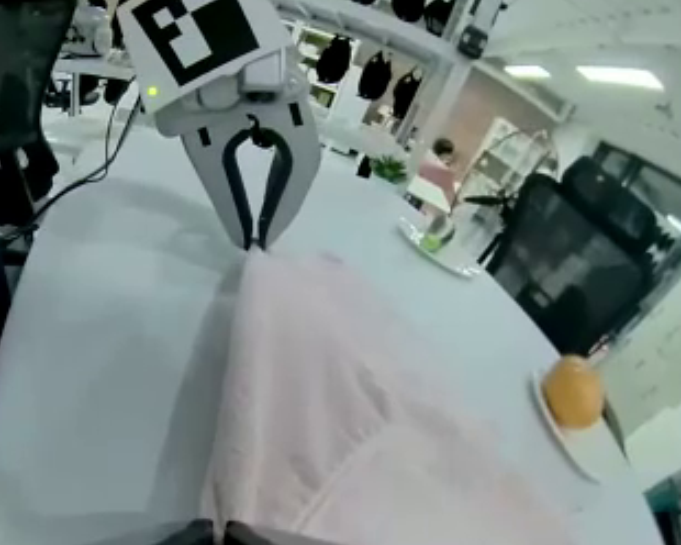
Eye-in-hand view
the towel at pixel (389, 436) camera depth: 20.2 centimeters
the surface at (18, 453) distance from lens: 9.1 centimeters
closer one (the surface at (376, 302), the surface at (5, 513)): The surface at (5, 513)
